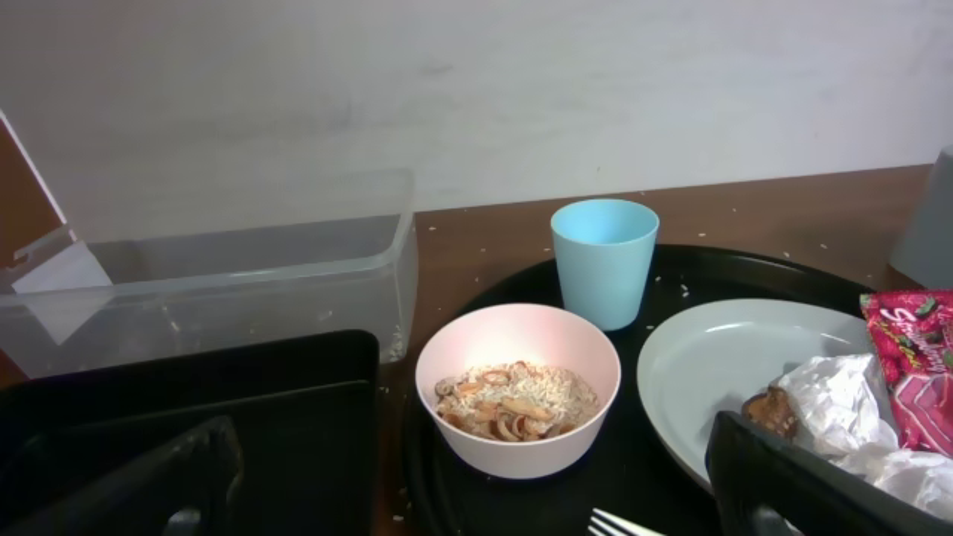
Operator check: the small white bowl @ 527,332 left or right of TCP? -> right
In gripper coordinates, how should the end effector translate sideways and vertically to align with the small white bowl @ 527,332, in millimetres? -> right 34 mm and down 110 mm
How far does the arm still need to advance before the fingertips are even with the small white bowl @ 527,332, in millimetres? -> 205 mm
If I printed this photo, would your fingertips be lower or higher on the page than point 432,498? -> higher
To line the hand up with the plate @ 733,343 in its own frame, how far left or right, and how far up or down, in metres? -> right 0.185 m and down 0.129 m
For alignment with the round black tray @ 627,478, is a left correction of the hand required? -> nope
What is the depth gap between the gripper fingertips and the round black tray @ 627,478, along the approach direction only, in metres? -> 0.118 m
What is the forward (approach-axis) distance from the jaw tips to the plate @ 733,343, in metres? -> 0.219 m
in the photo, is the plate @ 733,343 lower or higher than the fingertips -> higher
